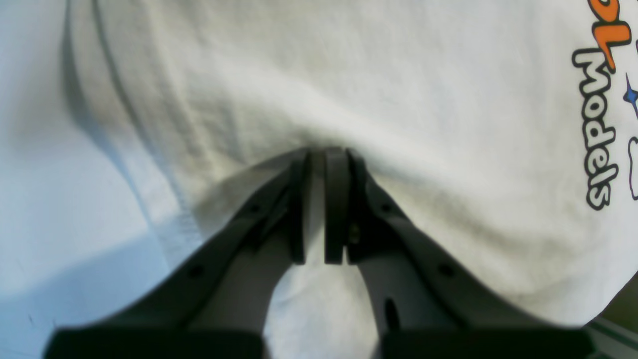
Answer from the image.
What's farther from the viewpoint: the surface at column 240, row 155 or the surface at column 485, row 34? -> surface at column 485, row 34
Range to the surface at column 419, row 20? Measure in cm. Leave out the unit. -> 12.5
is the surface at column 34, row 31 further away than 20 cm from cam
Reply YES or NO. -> NO.
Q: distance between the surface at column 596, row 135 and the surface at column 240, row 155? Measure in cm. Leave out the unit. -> 22.3
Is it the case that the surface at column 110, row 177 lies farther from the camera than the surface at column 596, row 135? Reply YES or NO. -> NO.
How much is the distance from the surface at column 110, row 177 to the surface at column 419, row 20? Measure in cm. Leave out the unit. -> 14.5
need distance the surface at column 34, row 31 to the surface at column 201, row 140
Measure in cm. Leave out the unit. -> 6.0
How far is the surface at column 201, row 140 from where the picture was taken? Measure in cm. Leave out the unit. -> 10.6
